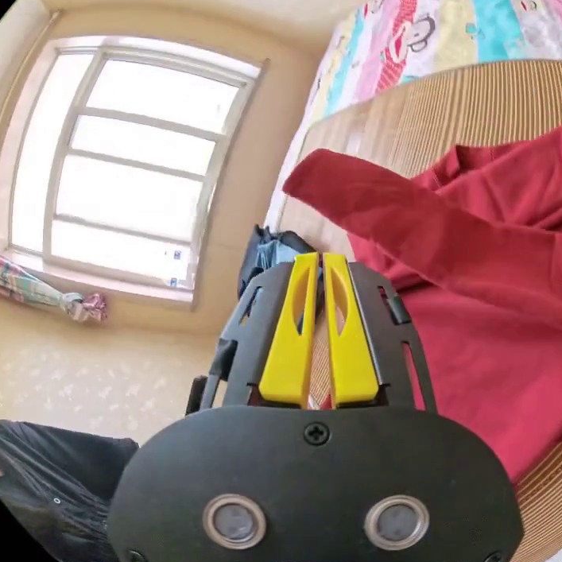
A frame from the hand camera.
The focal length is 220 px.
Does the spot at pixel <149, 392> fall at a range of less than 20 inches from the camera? no
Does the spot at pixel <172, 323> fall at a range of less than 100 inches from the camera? yes
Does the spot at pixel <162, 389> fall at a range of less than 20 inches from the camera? no
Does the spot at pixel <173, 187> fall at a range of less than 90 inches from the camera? yes
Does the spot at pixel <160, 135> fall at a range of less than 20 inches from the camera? no
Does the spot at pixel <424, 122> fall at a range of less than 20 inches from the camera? yes
